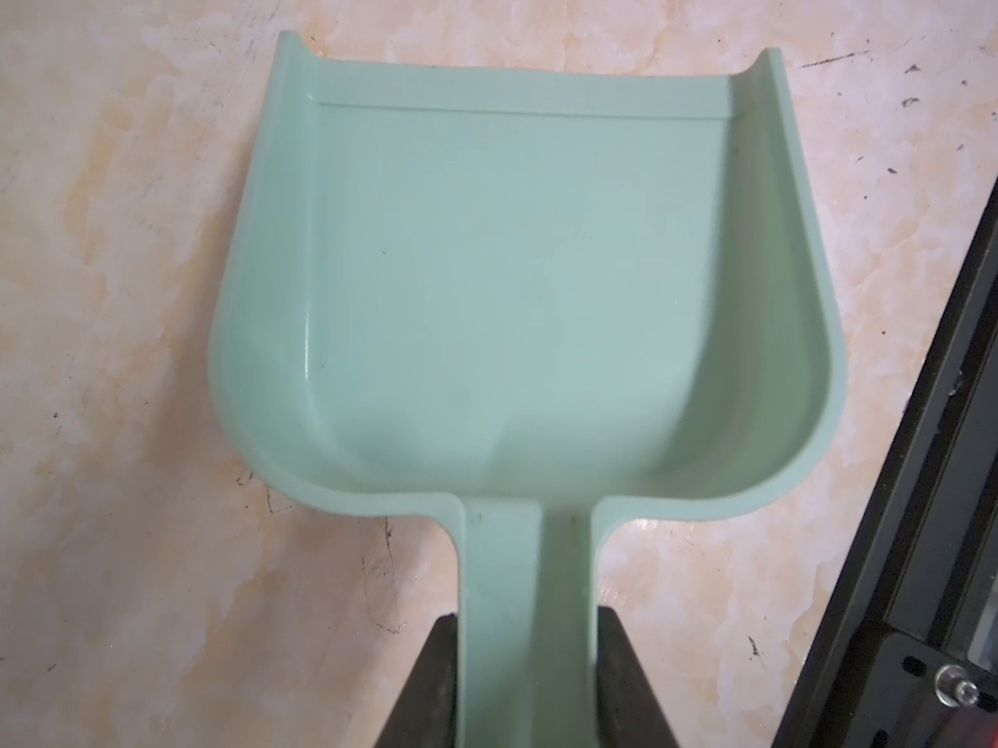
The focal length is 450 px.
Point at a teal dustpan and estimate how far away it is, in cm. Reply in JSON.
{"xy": [526, 340], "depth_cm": 12.5}
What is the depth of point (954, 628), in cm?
19.7
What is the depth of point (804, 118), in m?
0.20
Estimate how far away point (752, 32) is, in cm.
19.9
